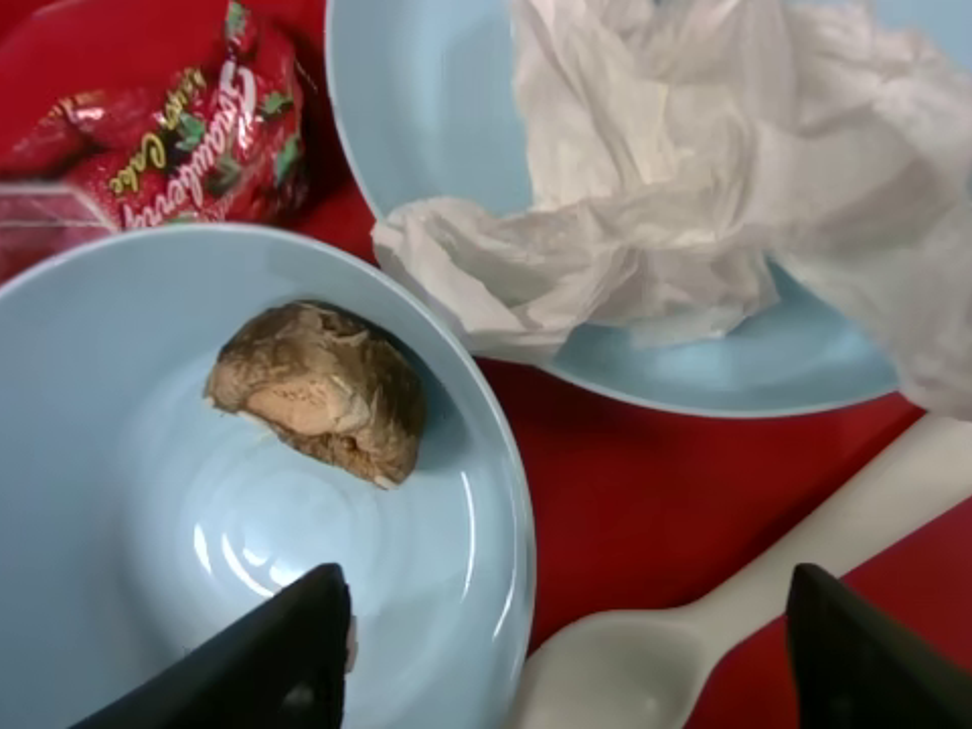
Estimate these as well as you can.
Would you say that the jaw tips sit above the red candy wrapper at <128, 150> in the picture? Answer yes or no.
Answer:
no
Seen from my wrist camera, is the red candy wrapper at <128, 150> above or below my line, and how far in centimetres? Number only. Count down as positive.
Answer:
-5.0
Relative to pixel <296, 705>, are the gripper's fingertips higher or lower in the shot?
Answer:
higher
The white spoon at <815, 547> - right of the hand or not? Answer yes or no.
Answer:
yes
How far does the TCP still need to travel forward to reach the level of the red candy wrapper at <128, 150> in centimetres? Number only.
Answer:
9.3
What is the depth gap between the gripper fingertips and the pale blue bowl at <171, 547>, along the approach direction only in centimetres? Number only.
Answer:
4.2
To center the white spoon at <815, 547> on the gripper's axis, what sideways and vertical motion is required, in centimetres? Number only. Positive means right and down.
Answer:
[5.6, 3.0]
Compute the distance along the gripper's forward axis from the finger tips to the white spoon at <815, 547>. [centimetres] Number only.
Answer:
4.5
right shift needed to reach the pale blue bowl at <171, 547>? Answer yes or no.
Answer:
no
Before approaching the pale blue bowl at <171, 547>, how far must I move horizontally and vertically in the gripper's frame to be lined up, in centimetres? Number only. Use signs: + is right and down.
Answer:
[-8.9, 2.8]
